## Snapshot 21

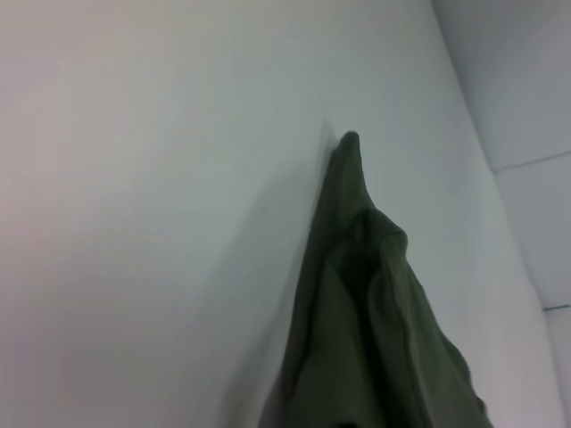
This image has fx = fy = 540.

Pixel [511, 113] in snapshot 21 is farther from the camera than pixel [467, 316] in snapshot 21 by 40.7 cm.
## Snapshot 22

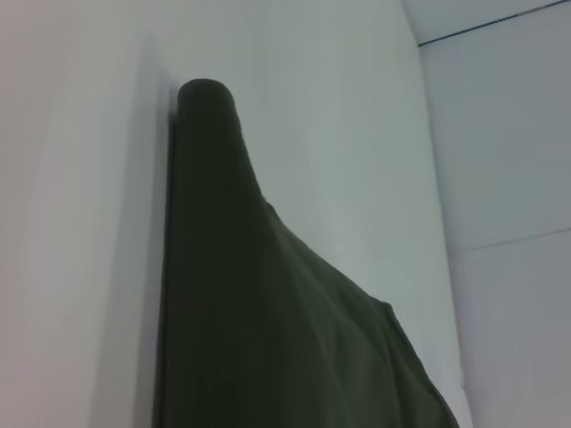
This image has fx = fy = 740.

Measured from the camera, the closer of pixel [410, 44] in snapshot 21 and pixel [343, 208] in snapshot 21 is pixel [343, 208] in snapshot 21.
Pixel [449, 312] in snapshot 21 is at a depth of 45.0 cm.
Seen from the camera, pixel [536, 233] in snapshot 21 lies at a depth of 105.5 cm.
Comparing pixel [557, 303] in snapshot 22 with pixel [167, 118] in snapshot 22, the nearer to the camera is pixel [167, 118] in snapshot 22.
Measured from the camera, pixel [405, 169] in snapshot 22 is 84.7 cm away.
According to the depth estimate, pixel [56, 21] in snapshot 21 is 14.4 cm from the camera.
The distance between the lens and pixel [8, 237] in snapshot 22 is 21.4 cm.
